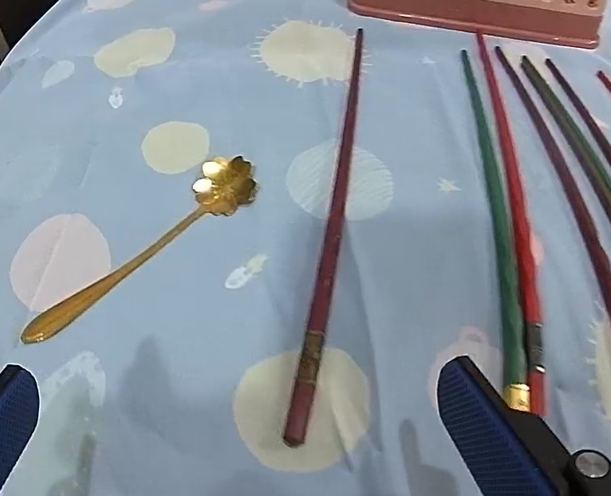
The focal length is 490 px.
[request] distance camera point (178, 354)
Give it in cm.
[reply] approx. 17.0 centimeters
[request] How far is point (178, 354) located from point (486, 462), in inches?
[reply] approx. 4.5 inches
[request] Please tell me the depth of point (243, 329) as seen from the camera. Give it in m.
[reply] approx. 0.177 meters
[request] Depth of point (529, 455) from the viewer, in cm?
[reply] approx. 7.8 centimeters
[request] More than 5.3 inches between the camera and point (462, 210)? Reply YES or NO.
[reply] YES
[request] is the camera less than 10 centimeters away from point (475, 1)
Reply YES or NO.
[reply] NO
